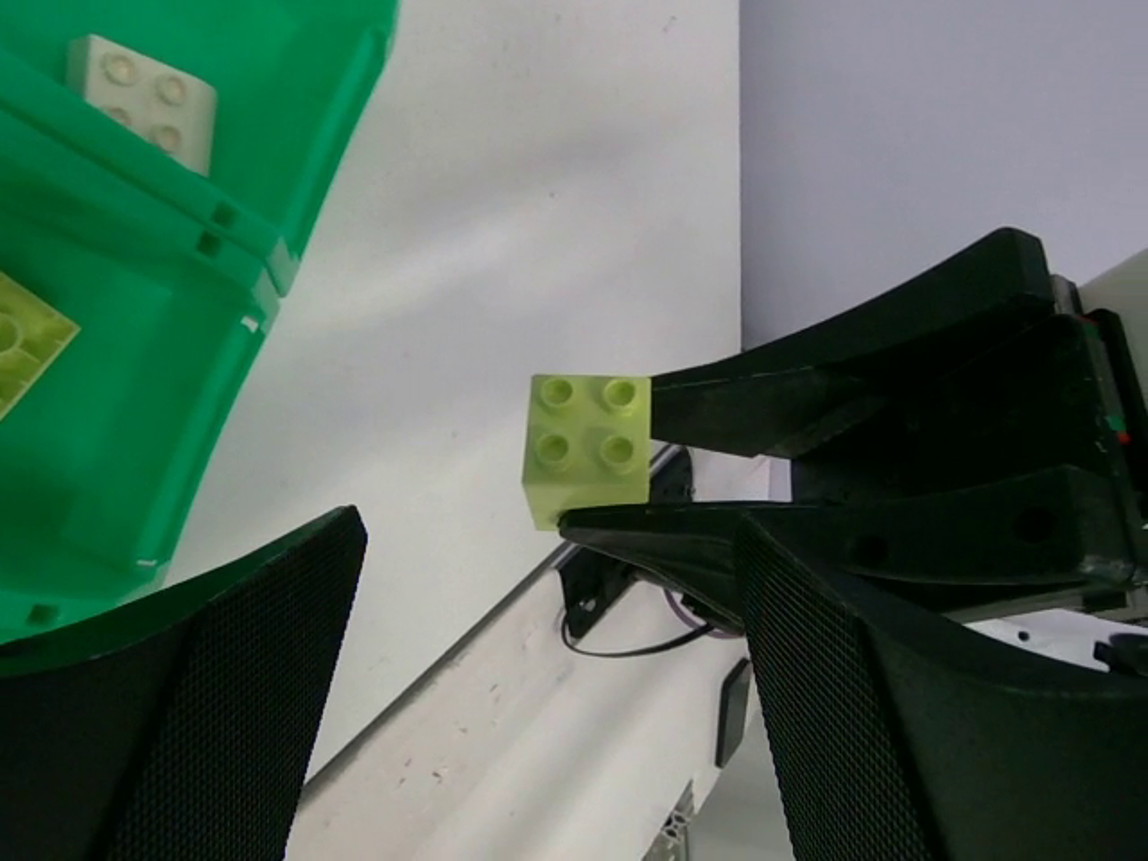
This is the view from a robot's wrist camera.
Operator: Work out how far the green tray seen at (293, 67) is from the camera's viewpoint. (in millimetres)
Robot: approx. 276 millimetres
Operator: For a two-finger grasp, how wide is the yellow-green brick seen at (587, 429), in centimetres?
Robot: approx. 3.1 centimetres
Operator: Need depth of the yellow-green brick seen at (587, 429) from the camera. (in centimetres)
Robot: approx. 17.9 centimetres
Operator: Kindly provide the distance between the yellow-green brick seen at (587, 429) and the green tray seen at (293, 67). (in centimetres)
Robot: approx. 20.8 centimetres
